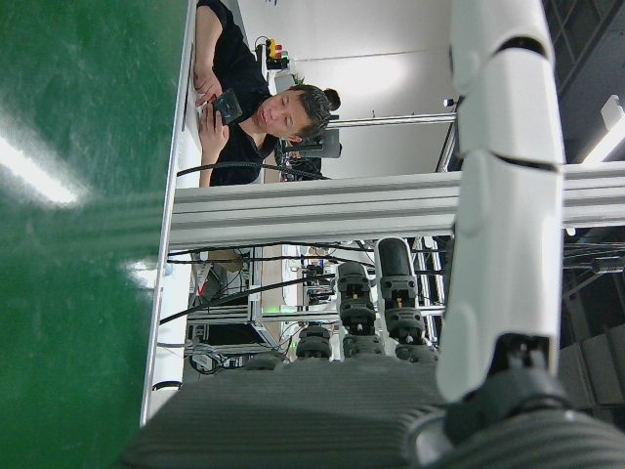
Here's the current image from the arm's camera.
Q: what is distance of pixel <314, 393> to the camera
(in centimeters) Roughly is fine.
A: 8 centimeters.
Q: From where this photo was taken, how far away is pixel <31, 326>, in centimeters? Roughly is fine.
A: 17 centimeters.
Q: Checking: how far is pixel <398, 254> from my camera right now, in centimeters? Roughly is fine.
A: 23 centimeters.
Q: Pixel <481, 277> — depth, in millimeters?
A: 68 millimeters.
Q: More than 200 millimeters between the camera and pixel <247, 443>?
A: No.
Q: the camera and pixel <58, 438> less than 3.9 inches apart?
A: No.
